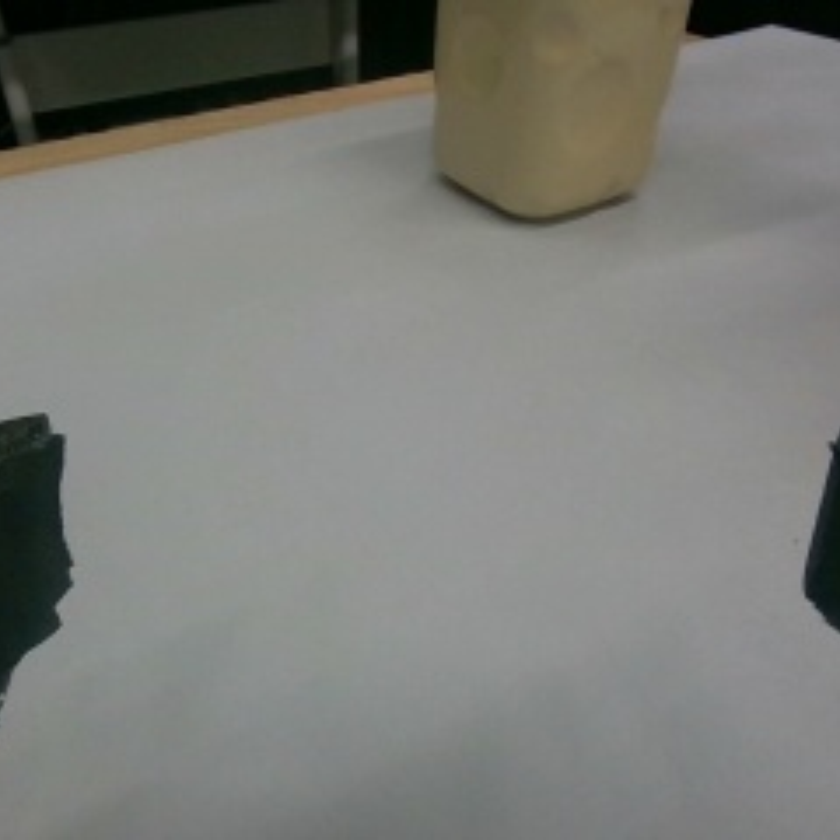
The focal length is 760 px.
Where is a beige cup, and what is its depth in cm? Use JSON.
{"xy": [551, 64], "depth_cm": 28.8}
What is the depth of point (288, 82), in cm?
178.6
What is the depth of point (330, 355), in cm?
26.1
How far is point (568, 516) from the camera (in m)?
0.205
